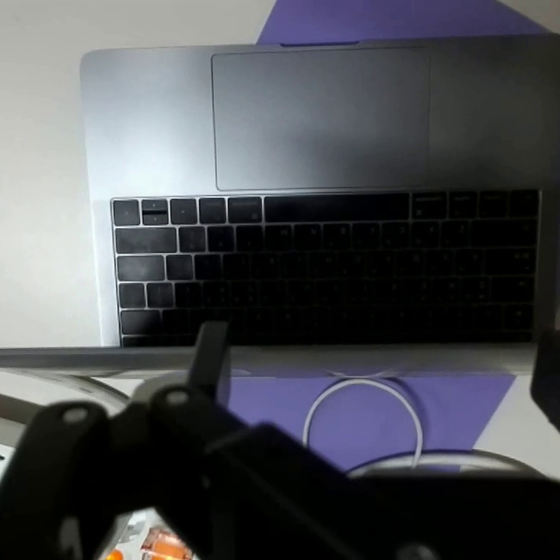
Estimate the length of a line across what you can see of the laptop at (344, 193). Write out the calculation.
Real span ≈ 30.4 cm
Opposite edges: (91, 201), (559, 188)
Span in the image = √((559 - 91)² + (201 - 188)²) = 468 px
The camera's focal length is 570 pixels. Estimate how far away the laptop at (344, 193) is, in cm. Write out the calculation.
Distance from the camera = focal length × real span / span in the image = 570 × 30.4 / 468 = 37.0 cm
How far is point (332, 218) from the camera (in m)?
0.37
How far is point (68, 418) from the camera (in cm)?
10.5
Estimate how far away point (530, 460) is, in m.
0.40
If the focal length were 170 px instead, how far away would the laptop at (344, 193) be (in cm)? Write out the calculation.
Distance from the camera = focal length × real span / span in the image = 170 × 30.4 / 468 = 11.0 cm
